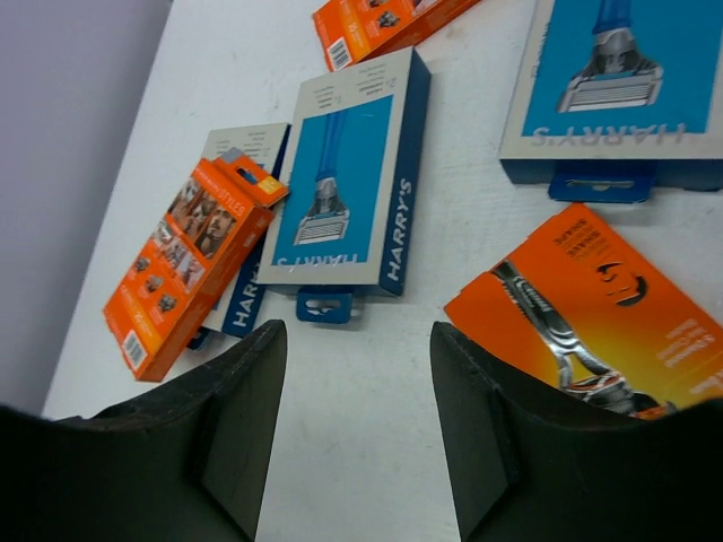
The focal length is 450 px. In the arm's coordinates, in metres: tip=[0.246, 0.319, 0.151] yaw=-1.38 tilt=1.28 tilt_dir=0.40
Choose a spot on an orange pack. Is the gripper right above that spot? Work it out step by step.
Orange pack: at (219, 215)
Spot straight below the gripper: (491, 372)
Gap right in the picture ~ -0.188 m
Gap up in the picture ~ 0.130 m
Picture right, in the arm's axes = (cos(yaw), sin(yaw)) = (cos(-1.38), sin(-1.38)) = (0.190, -0.982)
Picture up, in the arm's axes = (-sin(yaw), cos(yaw)) = (0.982, 0.190)
Move = gap right * picture right + gap up * picture up = -0.188 * (0.190, -0.982) + 0.130 * (0.982, 0.190) = (0.092, 0.209) m
Target = tip + move = (0.246, 0.319) + (0.092, 0.209) = (0.338, 0.528) m
Distance to move = sqrt(0.092**2 + 0.209**2) = 0.228 m
Lined up (within 0.02 m)? 0.228 >= 0.02, so no
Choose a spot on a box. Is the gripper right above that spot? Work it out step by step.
Box: at (357, 31)
Spot straight below the gripper: (491, 372)
Gap right in the picture ~ -0.081 m
Gap up in the picture ~ 0.298 m
Picture right, in the arm's axes = (cos(yaw), sin(yaw)) = (cos(-1.38), sin(-1.38)) = (0.190, -0.982)
Picture up, in the arm's axes = (-sin(yaw), cos(yaw)) = (0.982, 0.190)
Move = gap right * picture right + gap up * picture up = -0.081 * (0.190, -0.982) + 0.298 * (0.982, 0.190) = (0.277, 0.136) m
Target = tip + move = (0.246, 0.319) + (0.277, 0.136) = (0.523, 0.455) m
Distance to move = sqrt(0.277**2 + 0.136**2) = 0.309 m
Lined up (within 0.02 m)? 0.309 >= 0.02, so no
